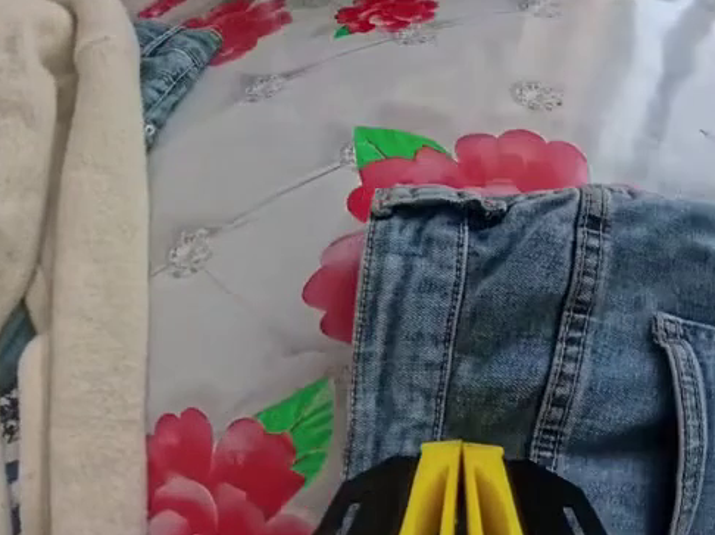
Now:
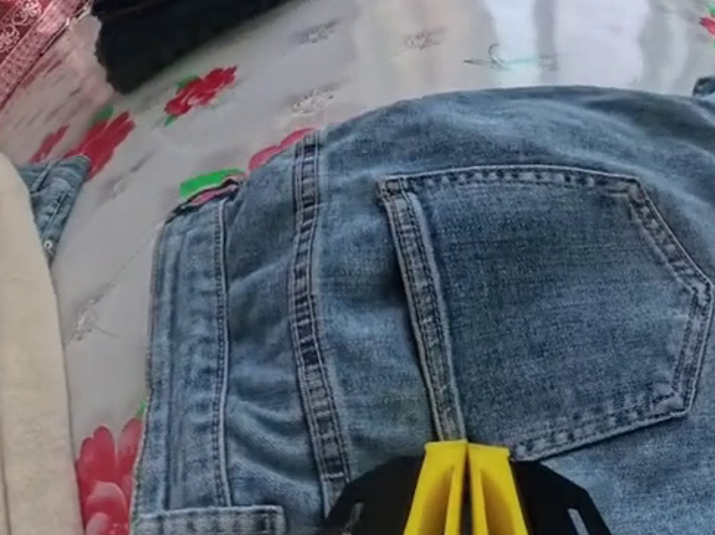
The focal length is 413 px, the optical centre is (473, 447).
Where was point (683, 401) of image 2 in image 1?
out of view
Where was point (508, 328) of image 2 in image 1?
out of view
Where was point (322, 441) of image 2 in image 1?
out of view
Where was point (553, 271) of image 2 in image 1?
out of view
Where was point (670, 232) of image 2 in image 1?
out of view
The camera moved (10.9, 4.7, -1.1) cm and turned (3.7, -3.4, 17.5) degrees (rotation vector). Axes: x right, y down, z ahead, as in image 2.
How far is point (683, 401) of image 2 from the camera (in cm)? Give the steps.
Same point in image 1: out of view, so can't triangulate
Depth by eye ≈ 16.6 cm
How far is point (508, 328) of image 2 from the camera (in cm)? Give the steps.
Same point in image 1: out of view, so can't triangulate
Depth by eye ≈ 16.3 cm
